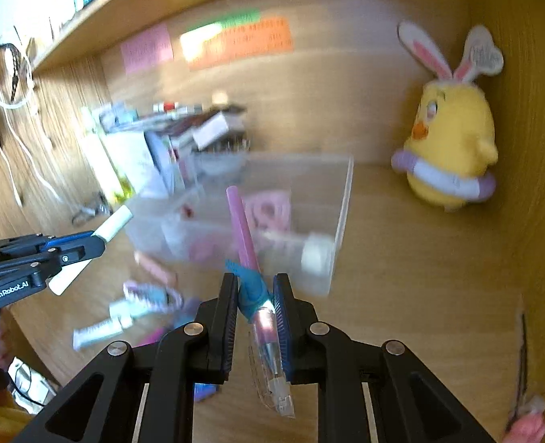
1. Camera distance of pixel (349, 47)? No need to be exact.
31 cm
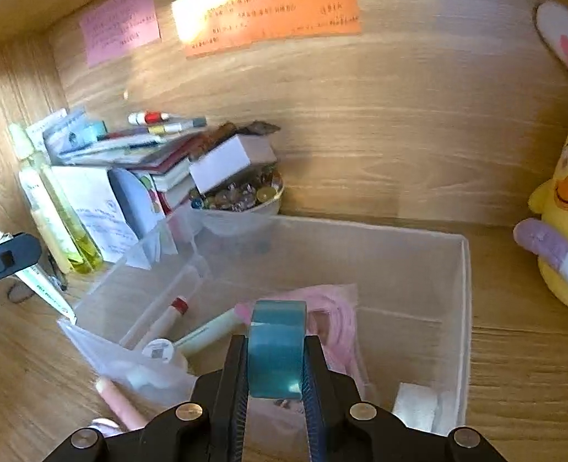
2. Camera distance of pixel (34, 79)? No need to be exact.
39 cm
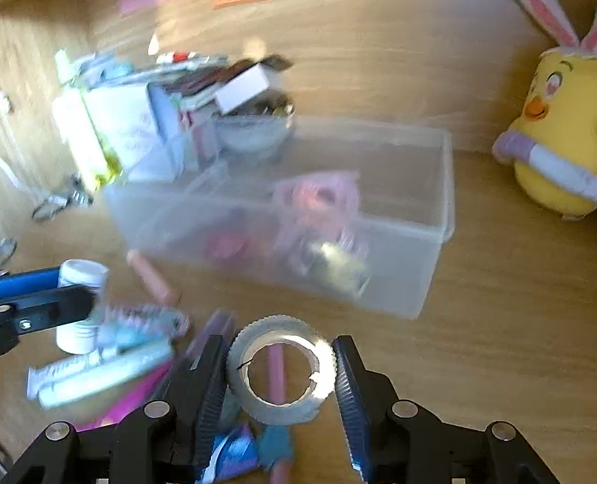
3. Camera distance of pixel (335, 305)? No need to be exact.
23 cm
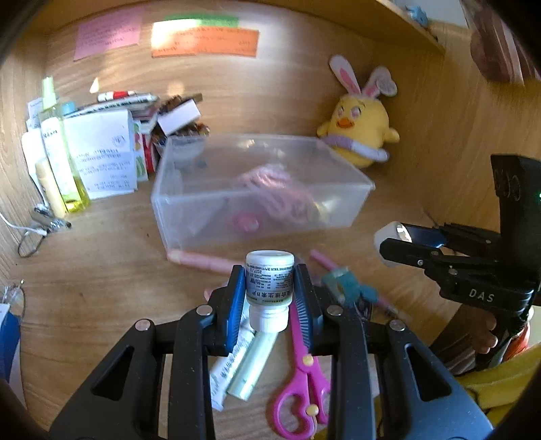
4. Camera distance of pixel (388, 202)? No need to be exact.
37 cm
